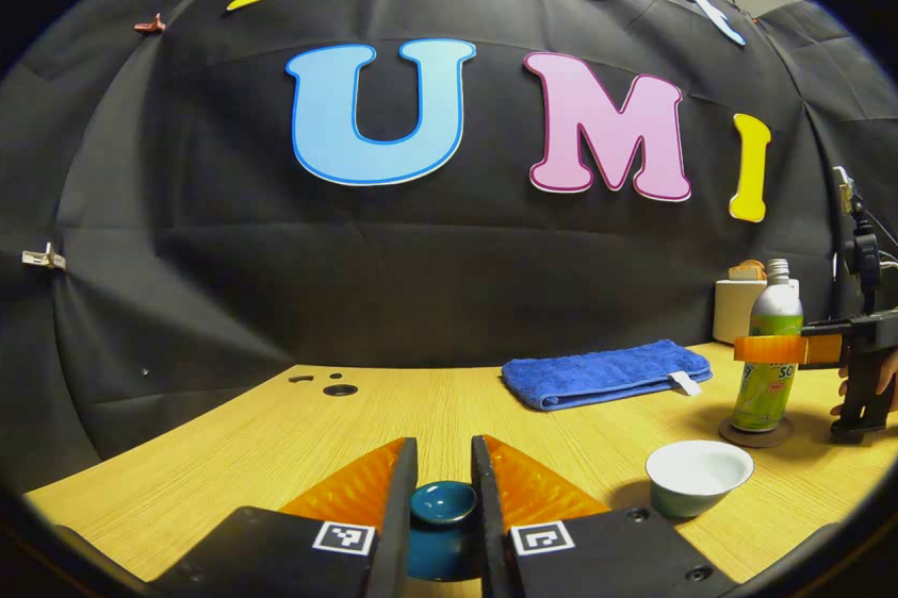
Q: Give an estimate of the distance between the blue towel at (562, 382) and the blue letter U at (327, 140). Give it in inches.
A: 22.0 in
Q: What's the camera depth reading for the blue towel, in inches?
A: Estimated at 17.9 in.
